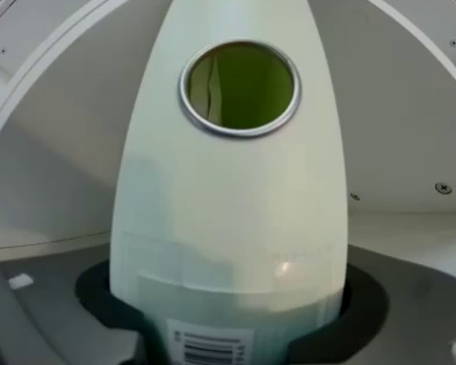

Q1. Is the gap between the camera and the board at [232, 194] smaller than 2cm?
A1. No.

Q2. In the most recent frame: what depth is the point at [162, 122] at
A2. I'd say 6.1cm.

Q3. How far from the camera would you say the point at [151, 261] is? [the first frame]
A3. Roughly 5.6cm.

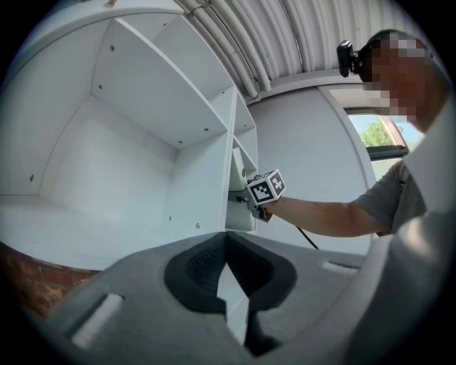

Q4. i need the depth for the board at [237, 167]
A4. 33.8cm.

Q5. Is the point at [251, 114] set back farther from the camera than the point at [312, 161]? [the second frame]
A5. Yes.

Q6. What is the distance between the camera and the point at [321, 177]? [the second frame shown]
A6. Roughly 61.8cm from the viewpoint.

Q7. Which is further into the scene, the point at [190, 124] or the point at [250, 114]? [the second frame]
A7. That's the point at [250, 114].

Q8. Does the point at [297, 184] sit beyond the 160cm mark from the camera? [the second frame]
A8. No.

